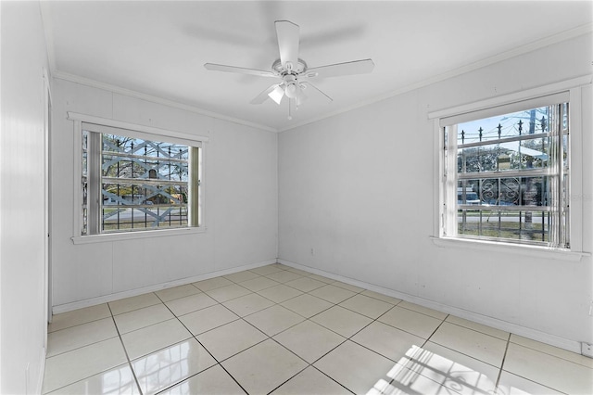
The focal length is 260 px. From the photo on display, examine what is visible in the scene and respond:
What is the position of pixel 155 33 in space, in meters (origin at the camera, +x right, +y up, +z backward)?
(-1.20, 1.38, -2.20)

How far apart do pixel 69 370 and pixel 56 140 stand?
2331 millimetres

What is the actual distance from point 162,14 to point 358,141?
105 inches

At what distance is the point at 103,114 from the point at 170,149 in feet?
2.84

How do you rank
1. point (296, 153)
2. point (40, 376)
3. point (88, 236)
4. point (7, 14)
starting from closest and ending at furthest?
point (7, 14) → point (40, 376) → point (88, 236) → point (296, 153)

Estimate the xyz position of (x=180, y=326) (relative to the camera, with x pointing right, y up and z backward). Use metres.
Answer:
(-1.16, -1.29, -2.59)

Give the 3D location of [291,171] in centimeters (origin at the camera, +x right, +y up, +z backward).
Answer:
(-9, 49, -480)

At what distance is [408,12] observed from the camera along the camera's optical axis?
1962 mm

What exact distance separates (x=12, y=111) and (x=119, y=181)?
8.18 feet

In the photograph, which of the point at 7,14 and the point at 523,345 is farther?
the point at 523,345

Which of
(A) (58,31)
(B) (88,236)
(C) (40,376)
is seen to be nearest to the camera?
(C) (40,376)

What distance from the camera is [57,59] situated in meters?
2.58

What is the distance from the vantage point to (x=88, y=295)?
3043mm

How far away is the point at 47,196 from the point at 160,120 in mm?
1693

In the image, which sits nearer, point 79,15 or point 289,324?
point 79,15

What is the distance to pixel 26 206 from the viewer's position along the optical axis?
1.34 metres

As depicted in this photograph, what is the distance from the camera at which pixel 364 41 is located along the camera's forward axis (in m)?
2.30

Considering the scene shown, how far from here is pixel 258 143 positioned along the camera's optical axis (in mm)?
4781

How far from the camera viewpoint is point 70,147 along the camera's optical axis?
2.95 metres

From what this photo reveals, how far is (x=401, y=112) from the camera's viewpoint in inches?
129

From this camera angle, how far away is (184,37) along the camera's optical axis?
2.25 metres

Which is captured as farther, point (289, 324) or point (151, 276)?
point (151, 276)

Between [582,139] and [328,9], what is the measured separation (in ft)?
7.61
